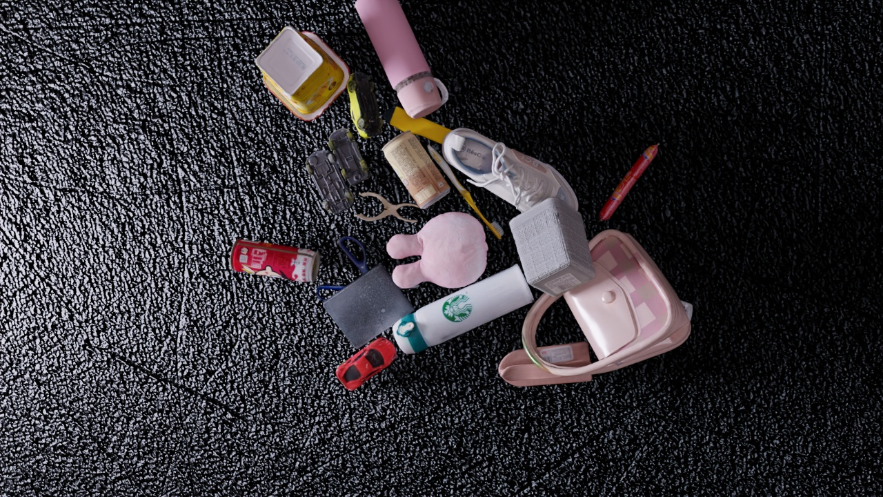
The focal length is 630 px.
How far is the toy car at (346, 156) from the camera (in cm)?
101.8
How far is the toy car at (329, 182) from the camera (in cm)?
102.3
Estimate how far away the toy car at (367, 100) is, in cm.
100.9
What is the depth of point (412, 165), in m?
0.97
